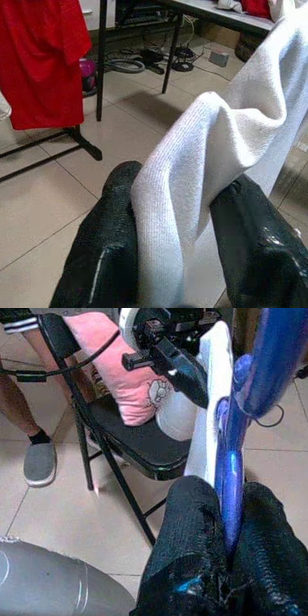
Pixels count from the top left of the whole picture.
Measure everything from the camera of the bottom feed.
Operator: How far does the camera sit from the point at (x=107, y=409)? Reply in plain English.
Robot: It's 93.7 cm away.
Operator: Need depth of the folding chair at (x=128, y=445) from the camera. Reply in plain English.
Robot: About 85.1 cm from the camera.
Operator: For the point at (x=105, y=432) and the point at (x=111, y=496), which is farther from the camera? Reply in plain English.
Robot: That's the point at (x=111, y=496).
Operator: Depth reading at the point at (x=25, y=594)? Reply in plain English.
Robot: Roughly 37.0 cm from the viewpoint.
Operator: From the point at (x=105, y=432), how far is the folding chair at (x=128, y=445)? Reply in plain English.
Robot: Approximately 8.2 cm.
